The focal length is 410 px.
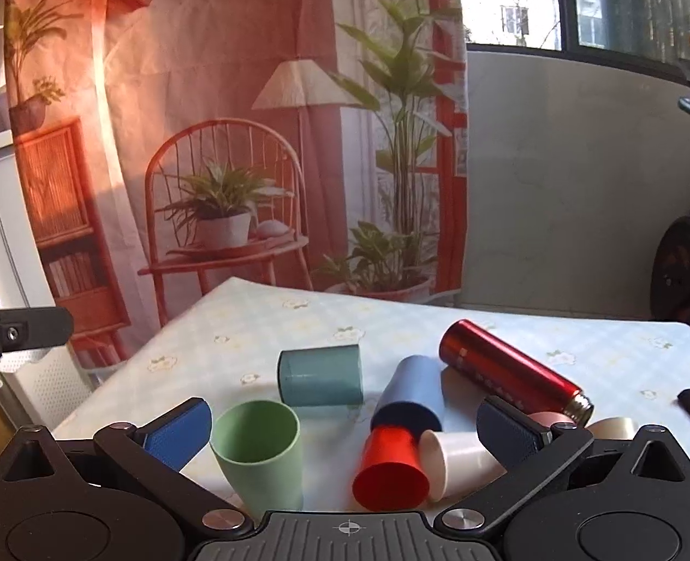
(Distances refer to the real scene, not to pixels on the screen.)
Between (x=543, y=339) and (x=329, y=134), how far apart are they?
757 millimetres

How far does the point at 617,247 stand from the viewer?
1.336 m

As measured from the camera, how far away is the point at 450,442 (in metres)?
0.325

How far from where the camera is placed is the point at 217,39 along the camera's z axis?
0.842 meters

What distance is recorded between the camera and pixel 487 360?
45.2cm

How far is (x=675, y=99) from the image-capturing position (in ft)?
3.517

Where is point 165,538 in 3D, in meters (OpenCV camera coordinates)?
(-0.028, 0.038, 0.048)

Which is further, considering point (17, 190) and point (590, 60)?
point (590, 60)

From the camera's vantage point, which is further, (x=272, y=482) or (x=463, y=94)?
(x=463, y=94)

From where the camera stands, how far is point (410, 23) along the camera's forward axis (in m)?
0.968

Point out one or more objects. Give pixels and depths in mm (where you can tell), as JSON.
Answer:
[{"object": "teal cup", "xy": [319, 375], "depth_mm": 451}, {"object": "flowered tablecloth", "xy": [608, 354], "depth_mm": 505}, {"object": "red bottle", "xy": [511, 368], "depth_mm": 427}, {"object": "blue cup", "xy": [409, 394], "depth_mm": 372}, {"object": "green cup", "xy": [260, 454]}]

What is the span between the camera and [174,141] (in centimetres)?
91.9

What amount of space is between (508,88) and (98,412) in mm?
1511

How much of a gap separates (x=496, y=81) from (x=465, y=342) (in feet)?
3.924

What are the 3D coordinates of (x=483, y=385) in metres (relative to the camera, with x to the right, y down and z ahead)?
(0.165, 0.124, 0.451)

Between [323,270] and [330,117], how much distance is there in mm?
438

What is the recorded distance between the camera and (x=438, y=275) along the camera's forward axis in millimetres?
1289
